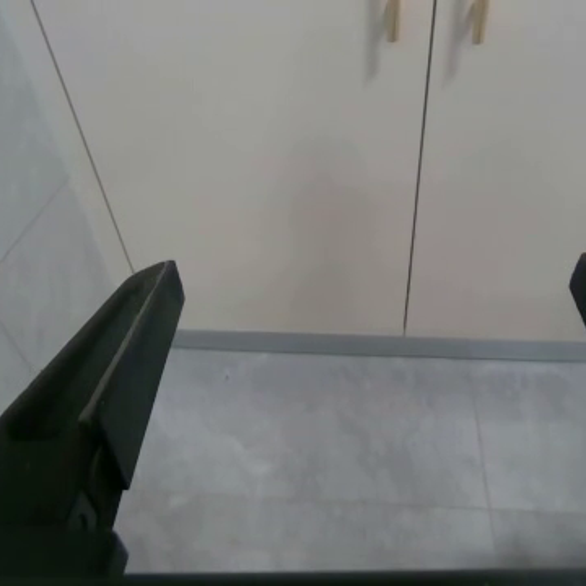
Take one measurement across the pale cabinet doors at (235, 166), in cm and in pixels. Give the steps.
Physical size ~ 40.1 cm
Opposite edges: (96, 166), (414, 166)
Apparent size = 414 - 96 = 318 px
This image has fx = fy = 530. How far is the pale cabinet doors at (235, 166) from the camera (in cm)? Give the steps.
Distance = focal length * physical size / apparent size = 530 * 40.1 / 318 = 66.8 cm
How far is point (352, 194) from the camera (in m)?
0.696
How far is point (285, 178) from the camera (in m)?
0.680
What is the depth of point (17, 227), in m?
0.586
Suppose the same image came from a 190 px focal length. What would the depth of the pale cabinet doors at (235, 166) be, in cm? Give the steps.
Distance = focal length * physical size / apparent size = 190 * 40.1 / 318 = 24.0 cm
